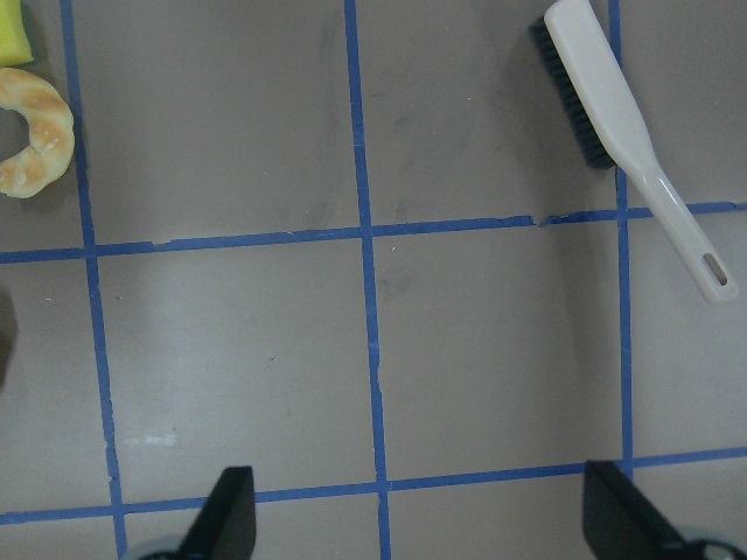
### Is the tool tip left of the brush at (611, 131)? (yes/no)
Yes

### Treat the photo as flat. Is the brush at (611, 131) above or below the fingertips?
Above

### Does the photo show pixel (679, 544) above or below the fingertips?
Below

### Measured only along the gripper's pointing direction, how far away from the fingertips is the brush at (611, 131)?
29.7 cm

